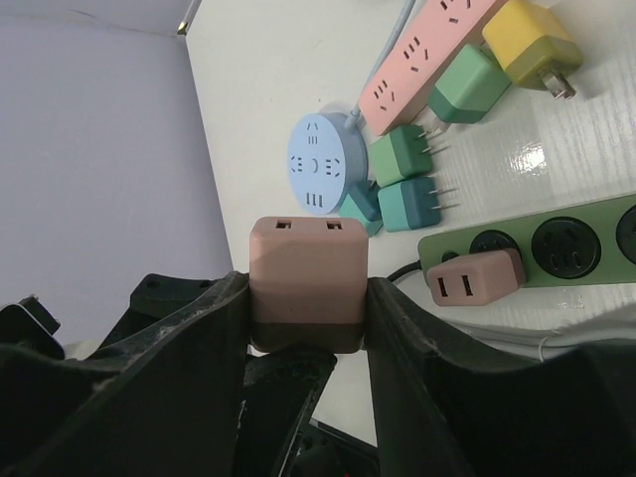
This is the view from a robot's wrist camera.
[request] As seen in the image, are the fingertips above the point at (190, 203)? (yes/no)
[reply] No
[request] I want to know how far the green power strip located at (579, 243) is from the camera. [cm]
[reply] About 21.5 cm
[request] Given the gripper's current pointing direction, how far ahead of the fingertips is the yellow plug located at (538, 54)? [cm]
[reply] About 12.7 cm
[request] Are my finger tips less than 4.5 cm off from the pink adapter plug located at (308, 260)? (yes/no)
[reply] Yes
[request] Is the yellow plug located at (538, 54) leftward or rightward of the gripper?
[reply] Right
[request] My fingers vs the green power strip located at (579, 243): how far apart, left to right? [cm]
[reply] 15.0 cm to the right
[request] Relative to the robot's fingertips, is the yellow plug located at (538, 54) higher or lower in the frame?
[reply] Higher
